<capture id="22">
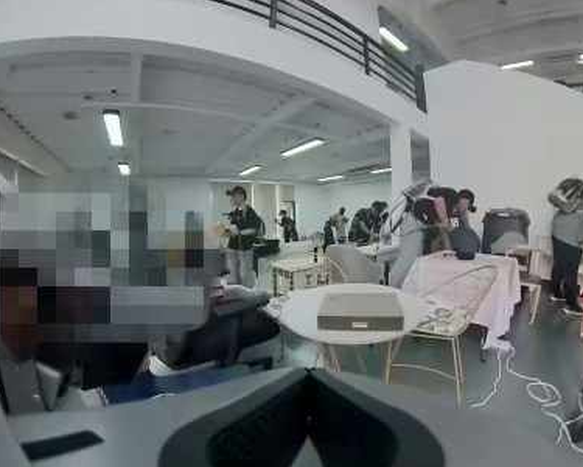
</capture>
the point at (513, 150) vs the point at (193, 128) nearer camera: The point at (513, 150).
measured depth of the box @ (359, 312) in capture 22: 60cm.
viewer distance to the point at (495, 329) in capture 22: 103cm.
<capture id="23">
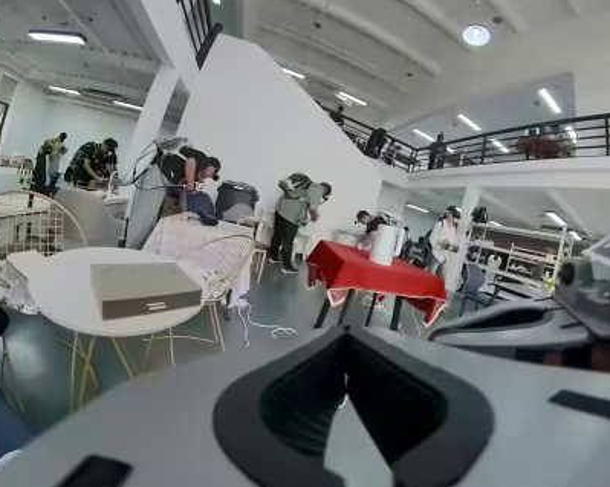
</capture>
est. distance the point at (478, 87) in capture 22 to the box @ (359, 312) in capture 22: 427cm.
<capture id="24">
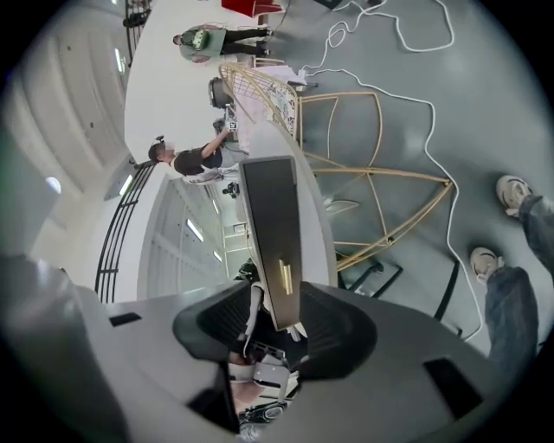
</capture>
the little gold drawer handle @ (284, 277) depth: 14cm.
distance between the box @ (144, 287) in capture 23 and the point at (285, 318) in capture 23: 161cm.
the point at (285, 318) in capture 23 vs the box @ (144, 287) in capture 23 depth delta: 150cm.
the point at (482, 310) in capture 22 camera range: 112cm.
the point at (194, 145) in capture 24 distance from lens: 281cm.
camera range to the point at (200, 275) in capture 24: 372cm.
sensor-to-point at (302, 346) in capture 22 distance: 169cm.
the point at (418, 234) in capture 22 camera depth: 191cm.
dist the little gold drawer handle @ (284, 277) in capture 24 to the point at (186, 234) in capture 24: 425cm.
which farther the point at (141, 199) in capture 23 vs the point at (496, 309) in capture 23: The point at (141, 199) in capture 23.
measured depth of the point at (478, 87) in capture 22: 275cm.
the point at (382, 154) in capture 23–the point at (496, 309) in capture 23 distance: 674cm.
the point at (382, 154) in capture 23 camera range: 603cm.
